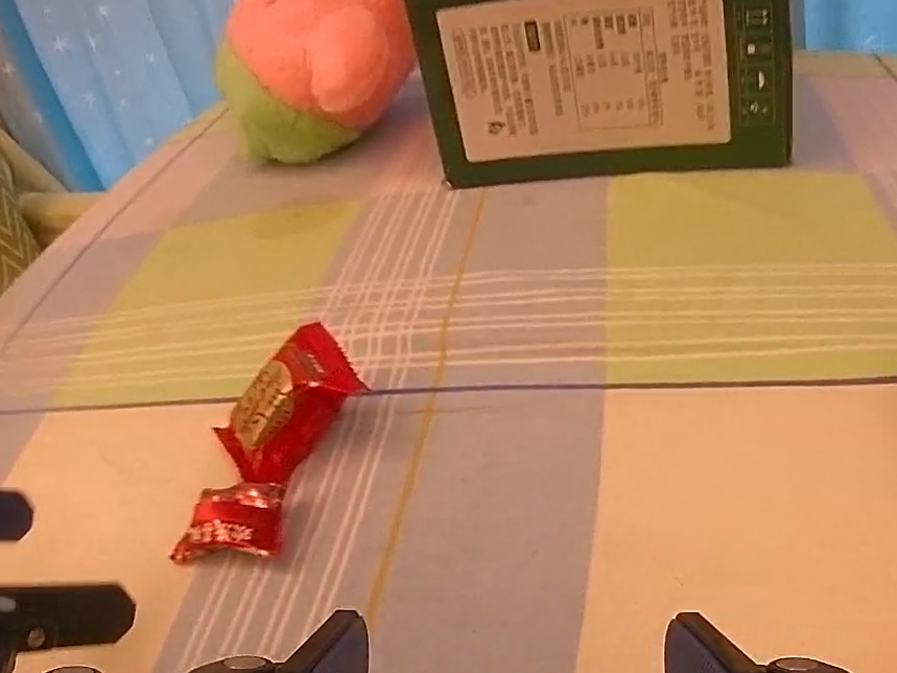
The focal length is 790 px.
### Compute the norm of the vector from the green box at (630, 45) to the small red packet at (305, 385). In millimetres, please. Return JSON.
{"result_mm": 249}

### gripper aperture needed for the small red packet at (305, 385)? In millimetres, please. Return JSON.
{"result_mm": 35}

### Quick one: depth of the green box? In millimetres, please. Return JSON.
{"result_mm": 375}

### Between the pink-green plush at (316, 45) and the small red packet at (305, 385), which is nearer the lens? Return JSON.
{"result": "small red packet"}

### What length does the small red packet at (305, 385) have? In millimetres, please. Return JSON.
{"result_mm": 64}

